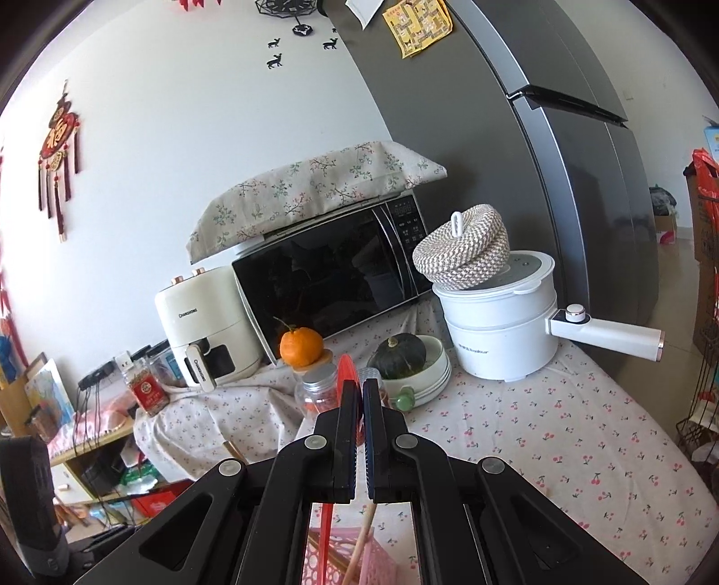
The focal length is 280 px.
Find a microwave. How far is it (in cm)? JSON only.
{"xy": [333, 271], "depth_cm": 59.6}
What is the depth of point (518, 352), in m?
0.395
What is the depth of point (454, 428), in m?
0.391
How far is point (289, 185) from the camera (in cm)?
50.9
